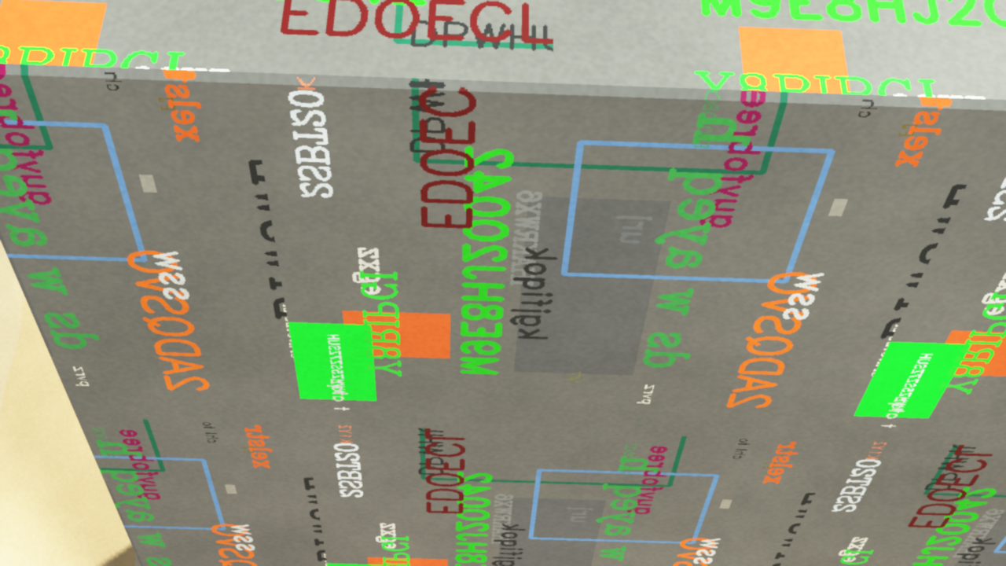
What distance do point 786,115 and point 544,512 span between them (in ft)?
0.329

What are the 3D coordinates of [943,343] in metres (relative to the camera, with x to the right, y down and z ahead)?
(0.057, 0.008, 0.188)

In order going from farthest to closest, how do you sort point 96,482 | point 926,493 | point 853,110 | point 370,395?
point 96,482, point 926,493, point 370,395, point 853,110

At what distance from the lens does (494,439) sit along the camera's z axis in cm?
21.2

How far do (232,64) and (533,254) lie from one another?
4.4 cm

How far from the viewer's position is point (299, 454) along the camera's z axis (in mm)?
217

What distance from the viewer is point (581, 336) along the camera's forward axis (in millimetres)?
188

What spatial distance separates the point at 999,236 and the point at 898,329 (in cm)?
2.2

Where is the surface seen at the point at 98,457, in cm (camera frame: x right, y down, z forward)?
(-6.1, 2.6, 21.9)

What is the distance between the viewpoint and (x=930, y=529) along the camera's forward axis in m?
0.236

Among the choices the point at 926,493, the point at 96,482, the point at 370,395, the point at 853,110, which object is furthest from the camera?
the point at 96,482

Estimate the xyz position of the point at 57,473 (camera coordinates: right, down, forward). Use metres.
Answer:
(-0.111, 0.047, 0.361)

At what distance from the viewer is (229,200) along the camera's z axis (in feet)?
0.542

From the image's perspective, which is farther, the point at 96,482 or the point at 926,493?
the point at 96,482

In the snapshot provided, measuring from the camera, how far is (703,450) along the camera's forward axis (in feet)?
0.701

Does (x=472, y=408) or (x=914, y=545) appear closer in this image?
(x=472, y=408)

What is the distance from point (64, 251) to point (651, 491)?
0.323 ft

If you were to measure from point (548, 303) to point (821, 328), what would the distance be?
0.035m

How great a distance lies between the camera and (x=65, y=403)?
0.372 meters

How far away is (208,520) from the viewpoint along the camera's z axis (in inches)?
9.34

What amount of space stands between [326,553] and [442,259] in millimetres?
91

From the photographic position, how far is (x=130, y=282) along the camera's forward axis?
179 millimetres
